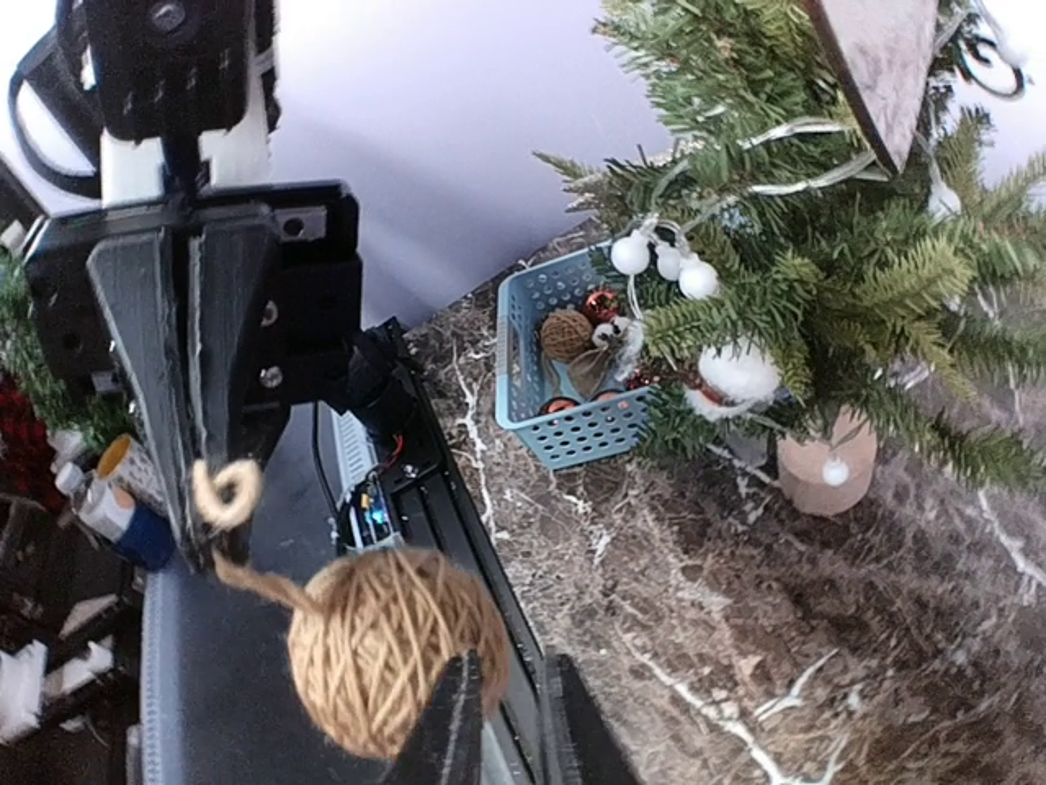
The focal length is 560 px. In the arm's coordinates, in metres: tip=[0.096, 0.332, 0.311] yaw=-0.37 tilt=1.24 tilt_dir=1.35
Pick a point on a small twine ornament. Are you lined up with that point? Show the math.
Small twine ornament: at (383, 617)
Going straight down, the gripper lands at: (509, 677)
Gap right in the image ≈ -0.023 m
Gap up in the image ≈ 0.012 m
Image right, in the arm's axes = (cos(yaw), sin(yaw)) = (cos(-0.37), sin(-0.37)) = (0.932, -0.362)
Image up, in the arm's axes = (-sin(yaw), cos(yaw)) = (0.362, 0.932)
Move = gap right · image right + gap up · image up = -0.023 · (0.932, -0.362) + 0.012 · (0.362, 0.932) = (-0.017, 0.020) m
New position = tip + move = (0.096, 0.332) + (-0.017, 0.020) = (0.079, 0.352) m
Length of the move = √((-0.017)² + 0.020²) = 0.026 m
Lined up (within 0.02 m)? 0.026 ≥ 0.02, so no
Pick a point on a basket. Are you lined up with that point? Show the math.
Basket: at (600, 429)
Going straight down, the gripper lands at: (509, 677)
Gap right in the image ≈ -0.028 m, ignoring height (the point only appears right of the landing spot because of the viewpoint)
Gap up in the image ≈ 0.267 m
Image right, in the arm's axes = (cos(yaw), sin(yaw)) = (cos(-0.37), sin(-0.37)) = (0.932, -0.362)
Image up, in the arm's axes = (-sin(yaw), cos(yaw)) = (0.362, 0.932)
Move = gap right · image right + gap up · image up = -0.028 · (0.932, -0.362) + 0.267 · (0.362, 0.932) = (0.071, 0.259) m
New position = tip + move = (0.096, 0.332) + (0.071, 0.259) = (0.167, 0.591) m
Length of the move = √(0.071² + 0.259²) = 0.269 m
Lined up (within 0.02 m)? 0.269 ≥ 0.02, so no
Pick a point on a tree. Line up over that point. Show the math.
Tree: at (855, 282)
Going straight down, the gripper lands at: (509, 677)
Gap right in the image ≈ 0.117 m
Gap up in the image ≈ 0.122 m
Image right, in the arm's axes = (cos(yaw), sin(yaw)) = (cos(-0.37), sin(-0.37)) = (0.932, -0.362)
Image up, in the arm's axes = (-sin(yaw), cos(yaw)) = (0.362, 0.932)
Move = gap right · image right + gap up · image up = 0.117 · (0.932, -0.362) + 0.122 · (0.362, 0.932) = (0.153, 0.071) m
New position = tip + move = (0.096, 0.332) + (0.153, 0.071) = (0.249, 0.403) m
Length of the move = √(0.153² + 0.071²) = 0.169 m
Lined up before the move (within 0.02 m)? 0.169 ≥ 0.02, so no
